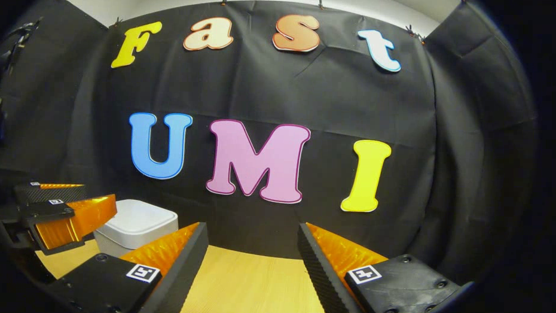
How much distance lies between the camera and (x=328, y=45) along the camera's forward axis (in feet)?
2.102

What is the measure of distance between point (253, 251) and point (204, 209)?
28.6 centimetres

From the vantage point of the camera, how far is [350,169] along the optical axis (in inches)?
25.44

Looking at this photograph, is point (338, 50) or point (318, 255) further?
point (338, 50)

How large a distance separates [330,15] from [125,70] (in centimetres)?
101.8

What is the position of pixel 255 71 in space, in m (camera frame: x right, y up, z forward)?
(-0.073, 0.353, 0.636)

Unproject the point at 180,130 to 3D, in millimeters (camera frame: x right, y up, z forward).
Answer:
(-367, 110, 650)

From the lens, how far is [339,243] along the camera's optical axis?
112 mm

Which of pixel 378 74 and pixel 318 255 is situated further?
pixel 378 74

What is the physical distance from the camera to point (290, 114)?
0.640 meters

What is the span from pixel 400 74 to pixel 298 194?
0.729 meters

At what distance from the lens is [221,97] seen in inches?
25.41

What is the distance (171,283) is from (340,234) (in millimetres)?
737

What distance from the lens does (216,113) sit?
64.7 cm

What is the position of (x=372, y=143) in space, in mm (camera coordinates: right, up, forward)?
(350, 48, 639)

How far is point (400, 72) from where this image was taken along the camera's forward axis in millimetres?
637

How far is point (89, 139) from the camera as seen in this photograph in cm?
55.1

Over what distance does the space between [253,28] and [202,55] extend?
262 mm

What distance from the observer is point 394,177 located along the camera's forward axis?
64.7 cm

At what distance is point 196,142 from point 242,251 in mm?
546

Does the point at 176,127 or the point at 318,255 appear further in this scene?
the point at 176,127
